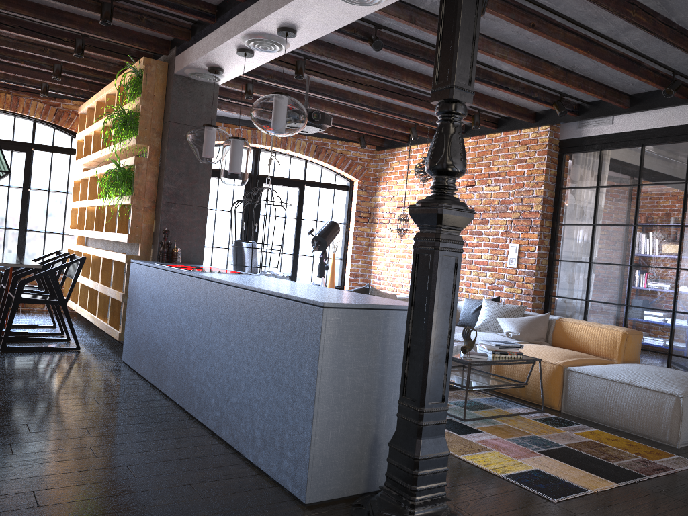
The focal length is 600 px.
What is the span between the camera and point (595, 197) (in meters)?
5.88

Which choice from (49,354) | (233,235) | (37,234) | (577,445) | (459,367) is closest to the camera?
(577,445)

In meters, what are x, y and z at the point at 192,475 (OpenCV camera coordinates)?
(-0.68, 0.95, 2.66)

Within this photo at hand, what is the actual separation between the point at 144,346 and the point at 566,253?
4.20 meters

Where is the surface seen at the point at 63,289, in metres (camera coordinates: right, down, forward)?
(-3.52, 0.35, 7.48)

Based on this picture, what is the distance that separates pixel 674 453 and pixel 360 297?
2.36 m

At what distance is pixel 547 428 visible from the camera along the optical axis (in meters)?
4.00

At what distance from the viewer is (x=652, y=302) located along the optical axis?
17.6 feet

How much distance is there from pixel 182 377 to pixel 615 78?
4.19m

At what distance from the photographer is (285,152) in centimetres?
839

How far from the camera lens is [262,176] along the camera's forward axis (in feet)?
27.6

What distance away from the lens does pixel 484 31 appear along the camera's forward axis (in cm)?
427

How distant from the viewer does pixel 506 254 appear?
651cm

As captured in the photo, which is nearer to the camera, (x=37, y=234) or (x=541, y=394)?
(x=541, y=394)

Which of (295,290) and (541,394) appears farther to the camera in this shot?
(541,394)

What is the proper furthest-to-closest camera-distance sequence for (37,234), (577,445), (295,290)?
1. (37,234)
2. (577,445)
3. (295,290)

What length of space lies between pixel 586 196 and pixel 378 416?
4.28 meters

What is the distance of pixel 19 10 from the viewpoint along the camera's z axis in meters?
4.46

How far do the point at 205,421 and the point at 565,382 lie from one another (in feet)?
9.00

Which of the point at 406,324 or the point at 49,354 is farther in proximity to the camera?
the point at 49,354

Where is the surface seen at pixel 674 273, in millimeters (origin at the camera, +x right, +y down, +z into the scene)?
(2894, 104, 5210)

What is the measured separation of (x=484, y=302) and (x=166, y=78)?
368 cm

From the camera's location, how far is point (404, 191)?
26.3ft
